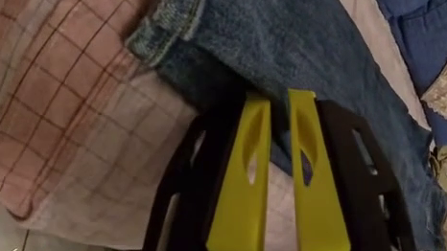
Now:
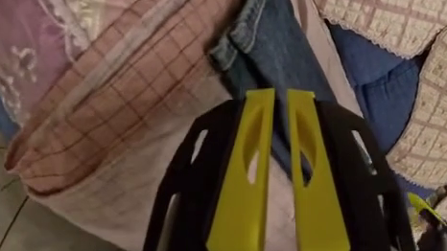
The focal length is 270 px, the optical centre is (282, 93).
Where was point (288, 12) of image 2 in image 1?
out of view
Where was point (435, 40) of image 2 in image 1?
out of view
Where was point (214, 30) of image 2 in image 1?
out of view
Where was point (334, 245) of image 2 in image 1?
on the gripper
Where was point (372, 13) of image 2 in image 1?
out of view
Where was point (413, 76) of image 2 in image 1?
out of view
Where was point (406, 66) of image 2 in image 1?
out of view
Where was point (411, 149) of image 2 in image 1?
out of view
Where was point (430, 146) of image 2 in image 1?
out of view
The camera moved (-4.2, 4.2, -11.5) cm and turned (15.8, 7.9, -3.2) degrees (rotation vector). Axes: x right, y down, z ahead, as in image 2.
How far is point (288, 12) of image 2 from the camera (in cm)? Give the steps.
Match in image 1: out of view, so can't triangulate
Depth ≈ 42.6 cm
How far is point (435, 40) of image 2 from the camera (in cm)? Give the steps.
Match in image 1: out of view, so can't triangulate
Depth ≈ 109.3 cm
